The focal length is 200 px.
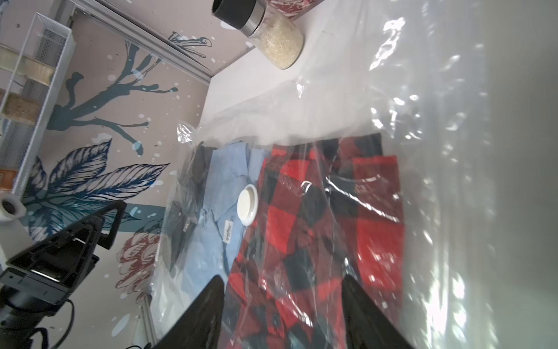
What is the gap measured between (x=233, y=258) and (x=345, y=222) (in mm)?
179

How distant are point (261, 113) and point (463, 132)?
0.279 metres

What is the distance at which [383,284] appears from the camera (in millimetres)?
135

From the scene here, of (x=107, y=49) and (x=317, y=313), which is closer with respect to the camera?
(x=317, y=313)

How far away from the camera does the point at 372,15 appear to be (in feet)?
0.755

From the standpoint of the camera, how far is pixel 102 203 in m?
0.564

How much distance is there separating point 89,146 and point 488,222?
0.781 meters

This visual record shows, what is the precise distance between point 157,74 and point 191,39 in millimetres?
159

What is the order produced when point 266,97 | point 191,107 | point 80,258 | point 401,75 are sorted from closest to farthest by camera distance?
point 401,75, point 80,258, point 266,97, point 191,107

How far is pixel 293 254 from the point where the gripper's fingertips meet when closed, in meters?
0.104

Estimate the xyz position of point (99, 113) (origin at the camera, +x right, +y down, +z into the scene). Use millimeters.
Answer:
(-500, -155, 545)

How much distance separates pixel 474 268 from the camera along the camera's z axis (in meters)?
0.126

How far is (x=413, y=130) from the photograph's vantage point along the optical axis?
0.170m

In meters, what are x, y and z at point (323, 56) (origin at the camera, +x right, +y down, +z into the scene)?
(0.062, -0.153, 0.274)

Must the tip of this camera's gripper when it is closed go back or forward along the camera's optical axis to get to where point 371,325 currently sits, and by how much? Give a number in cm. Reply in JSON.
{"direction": "back", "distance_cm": 3.0}

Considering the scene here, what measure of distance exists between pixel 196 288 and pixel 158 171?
1.449 ft

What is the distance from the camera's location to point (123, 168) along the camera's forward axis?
0.588 m

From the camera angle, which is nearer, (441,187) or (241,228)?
(441,187)

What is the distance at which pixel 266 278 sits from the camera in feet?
0.701

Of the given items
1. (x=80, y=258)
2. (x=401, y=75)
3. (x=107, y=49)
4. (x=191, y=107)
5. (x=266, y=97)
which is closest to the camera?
(x=401, y=75)

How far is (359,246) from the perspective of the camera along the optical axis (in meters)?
0.149

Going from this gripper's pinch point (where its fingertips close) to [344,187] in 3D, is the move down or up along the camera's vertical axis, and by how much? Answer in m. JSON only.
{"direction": "up", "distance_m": 0.039}

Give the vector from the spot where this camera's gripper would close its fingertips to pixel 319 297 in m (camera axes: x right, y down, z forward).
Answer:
(0.034, 0.048, 0.071)

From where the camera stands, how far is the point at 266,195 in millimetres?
240

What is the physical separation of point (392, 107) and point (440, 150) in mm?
57

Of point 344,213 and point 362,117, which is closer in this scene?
point 344,213

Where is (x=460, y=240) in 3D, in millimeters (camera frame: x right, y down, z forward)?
(124, 43, 133)
